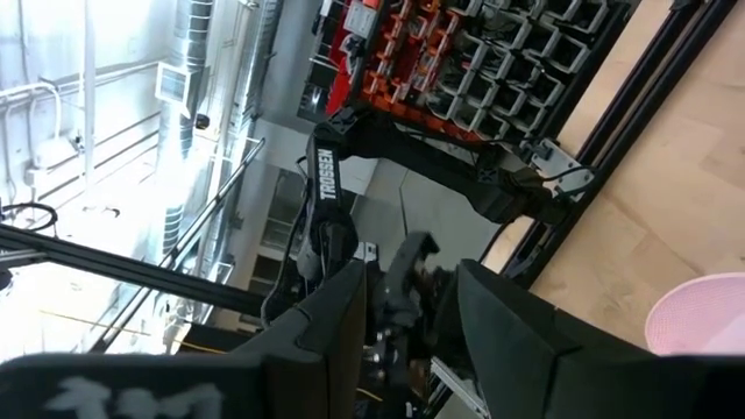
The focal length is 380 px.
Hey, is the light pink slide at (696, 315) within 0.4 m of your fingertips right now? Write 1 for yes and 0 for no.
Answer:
1
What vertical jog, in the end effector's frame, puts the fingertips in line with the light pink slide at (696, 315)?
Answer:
down by 0.084 m
